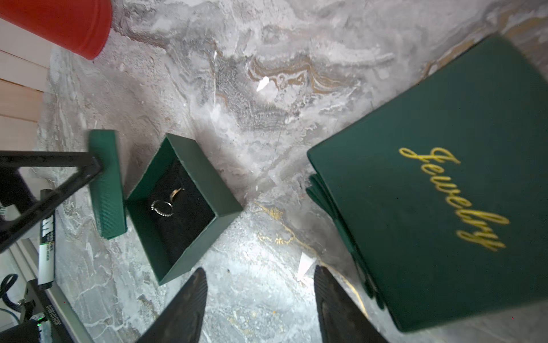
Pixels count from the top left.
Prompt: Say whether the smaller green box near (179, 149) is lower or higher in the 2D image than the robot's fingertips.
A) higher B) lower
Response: A)

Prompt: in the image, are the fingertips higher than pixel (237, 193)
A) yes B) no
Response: B)

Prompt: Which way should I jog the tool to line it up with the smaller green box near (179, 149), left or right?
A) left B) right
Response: A)

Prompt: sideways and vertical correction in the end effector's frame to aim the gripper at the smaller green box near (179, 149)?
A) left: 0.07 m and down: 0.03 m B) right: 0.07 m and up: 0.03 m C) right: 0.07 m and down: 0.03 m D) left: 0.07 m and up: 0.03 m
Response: D)

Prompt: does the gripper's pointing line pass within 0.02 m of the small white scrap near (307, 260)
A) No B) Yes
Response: A)

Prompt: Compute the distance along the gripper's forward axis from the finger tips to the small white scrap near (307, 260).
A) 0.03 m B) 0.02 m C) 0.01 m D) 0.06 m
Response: A)

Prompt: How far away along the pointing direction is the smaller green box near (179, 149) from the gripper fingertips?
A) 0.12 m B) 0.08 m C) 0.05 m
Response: B)

